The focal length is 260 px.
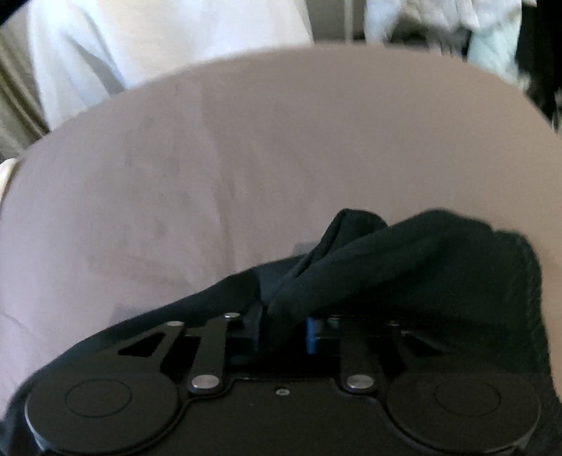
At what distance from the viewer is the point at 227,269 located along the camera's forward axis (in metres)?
0.17

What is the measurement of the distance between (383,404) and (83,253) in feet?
0.86

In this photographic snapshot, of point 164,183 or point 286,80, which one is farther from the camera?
point 286,80

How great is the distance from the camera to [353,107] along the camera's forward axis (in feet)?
0.81

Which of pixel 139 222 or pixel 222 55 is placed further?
pixel 222 55

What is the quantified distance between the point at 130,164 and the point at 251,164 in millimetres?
141

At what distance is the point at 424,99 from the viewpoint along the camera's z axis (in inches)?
10.04

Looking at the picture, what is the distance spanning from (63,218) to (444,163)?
411 millimetres

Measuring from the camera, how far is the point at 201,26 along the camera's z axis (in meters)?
0.43

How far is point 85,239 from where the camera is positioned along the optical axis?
210mm

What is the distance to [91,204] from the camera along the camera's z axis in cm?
23.0

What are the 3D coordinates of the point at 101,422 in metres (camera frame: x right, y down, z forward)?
(-0.037, 0.036, 0.037)

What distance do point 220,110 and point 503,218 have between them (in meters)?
0.31

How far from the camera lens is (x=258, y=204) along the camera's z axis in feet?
0.64

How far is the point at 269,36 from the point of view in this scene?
466 millimetres

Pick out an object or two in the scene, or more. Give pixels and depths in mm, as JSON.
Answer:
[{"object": "table", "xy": [245, 140], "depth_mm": 229}]

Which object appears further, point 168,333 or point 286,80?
point 286,80

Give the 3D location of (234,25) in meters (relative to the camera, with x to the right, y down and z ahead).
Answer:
(-0.100, -0.509, 0.438)
